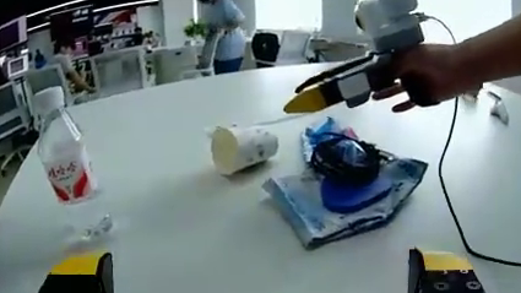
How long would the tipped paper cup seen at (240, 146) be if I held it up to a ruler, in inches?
Around 3.8 in long.

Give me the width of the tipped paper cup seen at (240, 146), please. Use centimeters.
Maybe 5.8 cm.

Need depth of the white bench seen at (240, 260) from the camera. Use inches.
Somewhere near 9.4 in.

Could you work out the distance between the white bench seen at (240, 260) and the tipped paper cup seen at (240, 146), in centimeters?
approx 15.3 cm

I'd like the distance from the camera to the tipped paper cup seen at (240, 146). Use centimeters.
The tipped paper cup seen at (240, 146) sits about 34.2 cm away.

